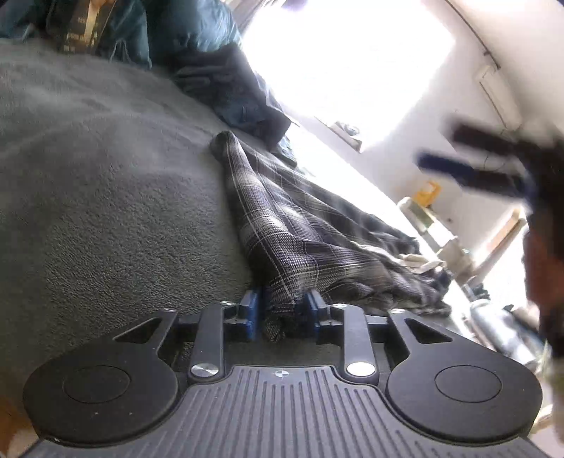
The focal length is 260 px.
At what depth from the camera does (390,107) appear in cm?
222.6

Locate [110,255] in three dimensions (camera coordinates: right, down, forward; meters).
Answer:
(-0.082, 0.011, 0.106)

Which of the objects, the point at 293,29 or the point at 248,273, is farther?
the point at 293,29

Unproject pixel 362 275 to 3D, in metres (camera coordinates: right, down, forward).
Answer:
(0.067, 0.036, 0.214)

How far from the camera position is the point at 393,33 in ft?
6.134

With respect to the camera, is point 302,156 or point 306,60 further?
point 306,60

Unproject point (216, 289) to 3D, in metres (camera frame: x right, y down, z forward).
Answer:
(-0.037, 0.032, 0.140)

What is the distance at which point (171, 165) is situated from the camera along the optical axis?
0.191 meters

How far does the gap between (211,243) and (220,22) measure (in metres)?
0.727

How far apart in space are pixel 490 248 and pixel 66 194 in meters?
2.549

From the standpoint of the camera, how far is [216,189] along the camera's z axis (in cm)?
21.2

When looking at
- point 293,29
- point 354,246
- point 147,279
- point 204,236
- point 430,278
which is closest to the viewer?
point 147,279

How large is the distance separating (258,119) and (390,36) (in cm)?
244.0

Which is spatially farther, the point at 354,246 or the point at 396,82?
the point at 396,82

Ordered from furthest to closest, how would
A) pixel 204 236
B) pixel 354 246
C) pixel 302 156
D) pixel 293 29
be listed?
pixel 293 29 > pixel 302 156 > pixel 354 246 > pixel 204 236

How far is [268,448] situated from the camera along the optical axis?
0.120 feet

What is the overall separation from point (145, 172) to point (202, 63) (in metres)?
0.464

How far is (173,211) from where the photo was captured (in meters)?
0.158

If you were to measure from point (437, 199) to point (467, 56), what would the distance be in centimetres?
164.4

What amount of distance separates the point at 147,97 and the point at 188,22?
339 millimetres

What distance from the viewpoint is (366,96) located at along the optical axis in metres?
2.215

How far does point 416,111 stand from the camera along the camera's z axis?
209.6 centimetres

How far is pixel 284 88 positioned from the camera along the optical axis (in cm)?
218.0
